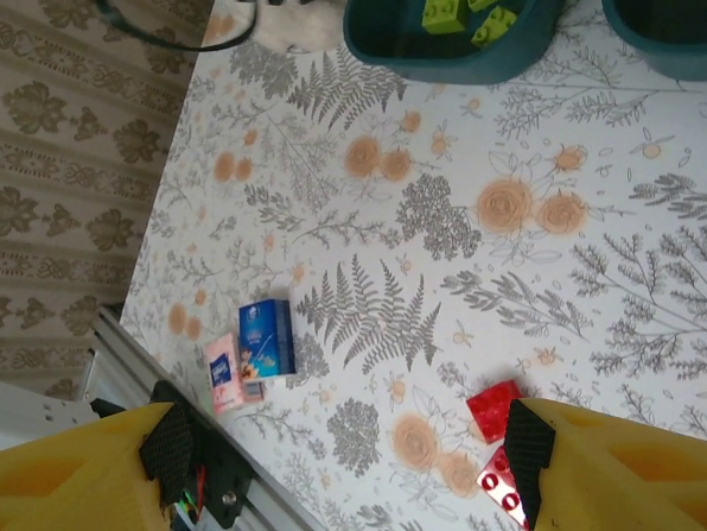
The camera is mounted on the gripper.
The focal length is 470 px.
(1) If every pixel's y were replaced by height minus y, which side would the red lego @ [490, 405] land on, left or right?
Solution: Right.
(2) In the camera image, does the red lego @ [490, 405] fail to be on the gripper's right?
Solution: No.
